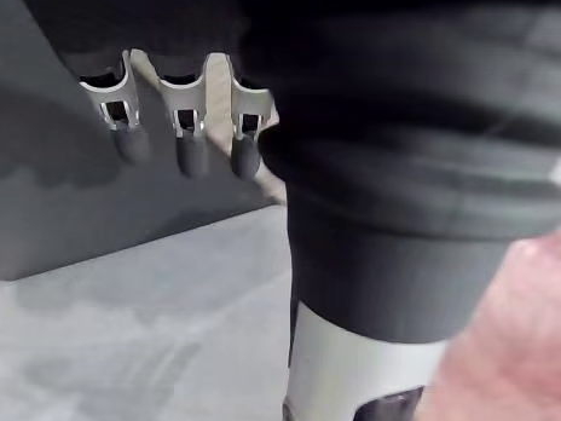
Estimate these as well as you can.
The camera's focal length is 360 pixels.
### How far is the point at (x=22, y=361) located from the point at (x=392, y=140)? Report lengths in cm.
Close to 63.8 centimeters.

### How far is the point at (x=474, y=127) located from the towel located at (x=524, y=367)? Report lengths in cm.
Close to 22.3 centimeters.

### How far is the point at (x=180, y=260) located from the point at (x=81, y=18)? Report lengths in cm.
Close to 35.5 centimeters.

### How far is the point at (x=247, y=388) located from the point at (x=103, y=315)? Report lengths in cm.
Close to 23.6 centimeters.

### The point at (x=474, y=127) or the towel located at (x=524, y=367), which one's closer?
The nearer one is the point at (x=474, y=127).

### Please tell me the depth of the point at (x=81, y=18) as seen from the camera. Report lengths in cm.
Roughly 7.5 centimeters from the viewpoint.

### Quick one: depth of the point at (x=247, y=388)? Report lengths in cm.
Somewhere near 31.9 centimeters.

